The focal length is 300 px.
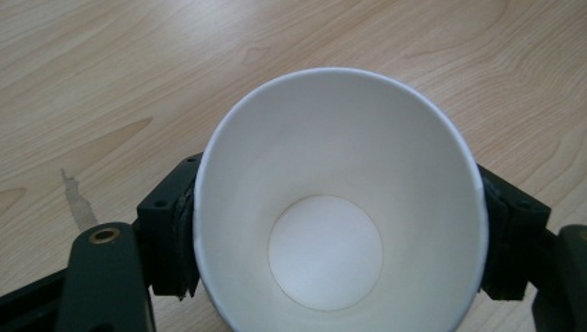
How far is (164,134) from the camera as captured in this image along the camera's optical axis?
0.547ft

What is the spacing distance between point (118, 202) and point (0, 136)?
8.1cm

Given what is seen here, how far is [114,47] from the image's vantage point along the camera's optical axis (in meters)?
0.189

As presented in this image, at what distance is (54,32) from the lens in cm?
19.2

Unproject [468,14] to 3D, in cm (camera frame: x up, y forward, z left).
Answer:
(10.5, 20.7, -12.1)

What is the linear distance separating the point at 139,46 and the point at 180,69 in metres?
0.034

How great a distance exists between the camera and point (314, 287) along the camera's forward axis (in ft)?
0.393

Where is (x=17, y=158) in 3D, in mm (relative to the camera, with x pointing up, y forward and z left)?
(4, 159, 148)

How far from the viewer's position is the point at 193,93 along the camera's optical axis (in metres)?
0.177

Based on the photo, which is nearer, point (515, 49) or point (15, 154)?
point (15, 154)

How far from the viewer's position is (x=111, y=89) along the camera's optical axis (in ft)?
0.581

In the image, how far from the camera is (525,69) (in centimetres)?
19.0

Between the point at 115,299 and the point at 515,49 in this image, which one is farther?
the point at 515,49

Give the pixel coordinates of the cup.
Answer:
[339, 208]

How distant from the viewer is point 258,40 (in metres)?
0.193

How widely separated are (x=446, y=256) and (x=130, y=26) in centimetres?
22.0

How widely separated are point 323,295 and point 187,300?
0.210 feet

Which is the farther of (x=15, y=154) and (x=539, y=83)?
(x=539, y=83)
